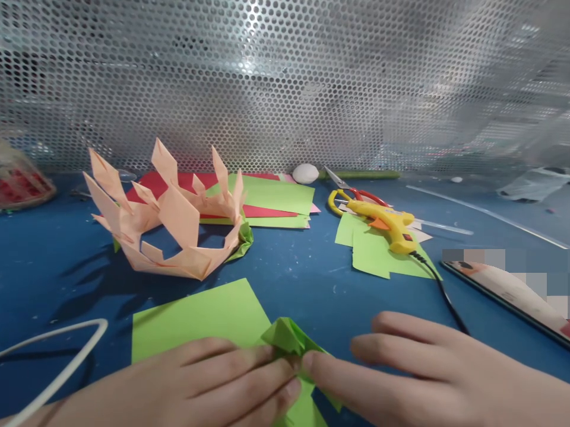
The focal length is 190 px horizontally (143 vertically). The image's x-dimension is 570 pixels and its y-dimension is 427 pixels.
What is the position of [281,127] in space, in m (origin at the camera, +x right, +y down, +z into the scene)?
(-0.007, -0.243, 0.400)

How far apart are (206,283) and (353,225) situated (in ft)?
0.790

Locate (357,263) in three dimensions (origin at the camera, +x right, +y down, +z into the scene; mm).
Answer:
(90, 83, 247)

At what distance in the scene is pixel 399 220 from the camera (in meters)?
0.309

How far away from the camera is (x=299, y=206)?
1.132 ft

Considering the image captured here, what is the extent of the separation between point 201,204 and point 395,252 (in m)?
0.291

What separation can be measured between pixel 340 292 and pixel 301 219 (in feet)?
0.476

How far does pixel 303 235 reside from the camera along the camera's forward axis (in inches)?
11.19

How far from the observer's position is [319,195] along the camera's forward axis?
40.6 centimetres

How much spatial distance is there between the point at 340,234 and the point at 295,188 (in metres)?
0.180

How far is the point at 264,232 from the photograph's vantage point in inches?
10.99

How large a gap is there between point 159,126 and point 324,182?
1.269 feet

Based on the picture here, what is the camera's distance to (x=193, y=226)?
0.467ft

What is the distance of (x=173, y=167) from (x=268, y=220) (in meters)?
0.163

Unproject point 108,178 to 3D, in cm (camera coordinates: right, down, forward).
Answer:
(-16.9, -4.5, 16.5)

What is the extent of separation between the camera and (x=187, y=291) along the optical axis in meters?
0.183

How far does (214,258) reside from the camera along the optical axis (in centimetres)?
18.6

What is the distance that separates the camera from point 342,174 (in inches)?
19.17
